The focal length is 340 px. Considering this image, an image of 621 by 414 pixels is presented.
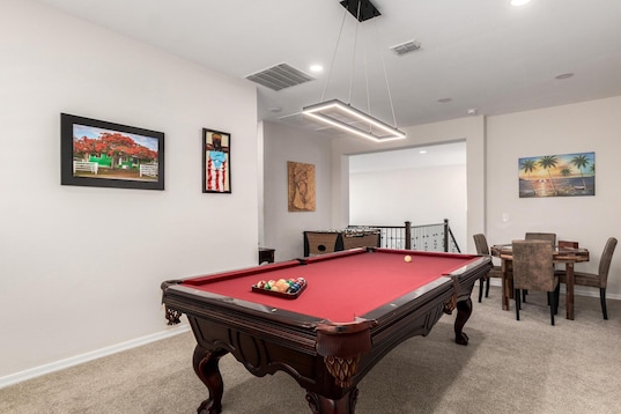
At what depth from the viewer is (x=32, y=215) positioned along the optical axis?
108 inches

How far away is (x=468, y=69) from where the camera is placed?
381cm

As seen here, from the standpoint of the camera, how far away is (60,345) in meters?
2.85

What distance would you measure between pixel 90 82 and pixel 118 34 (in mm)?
543

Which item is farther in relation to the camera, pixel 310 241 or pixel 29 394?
pixel 310 241

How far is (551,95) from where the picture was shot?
4.57m

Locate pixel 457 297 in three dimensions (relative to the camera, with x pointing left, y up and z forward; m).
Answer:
(-0.99, -0.61, 2.26)

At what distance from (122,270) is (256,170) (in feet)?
6.17

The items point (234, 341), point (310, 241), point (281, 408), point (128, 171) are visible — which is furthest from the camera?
point (310, 241)

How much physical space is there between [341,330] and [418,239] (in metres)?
8.81

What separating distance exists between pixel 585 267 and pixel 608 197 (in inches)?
42.1

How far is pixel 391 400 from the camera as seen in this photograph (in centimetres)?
218

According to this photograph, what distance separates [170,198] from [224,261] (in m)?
0.97

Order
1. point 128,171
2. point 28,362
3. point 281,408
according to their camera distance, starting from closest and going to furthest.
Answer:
point 281,408, point 28,362, point 128,171

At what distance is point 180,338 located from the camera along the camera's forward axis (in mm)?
3491

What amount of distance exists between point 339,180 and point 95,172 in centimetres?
480

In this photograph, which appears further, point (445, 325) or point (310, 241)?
point (310, 241)

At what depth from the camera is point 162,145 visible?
11.4ft

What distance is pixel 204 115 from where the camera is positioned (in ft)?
12.7

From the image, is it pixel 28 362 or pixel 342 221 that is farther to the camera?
pixel 342 221

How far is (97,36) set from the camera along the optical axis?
3.10 metres

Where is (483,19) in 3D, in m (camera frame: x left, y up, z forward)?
(-1.44, 1.55, 2.81)

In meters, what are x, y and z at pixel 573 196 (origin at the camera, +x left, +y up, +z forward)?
(-3.91, 0.16, 4.92)
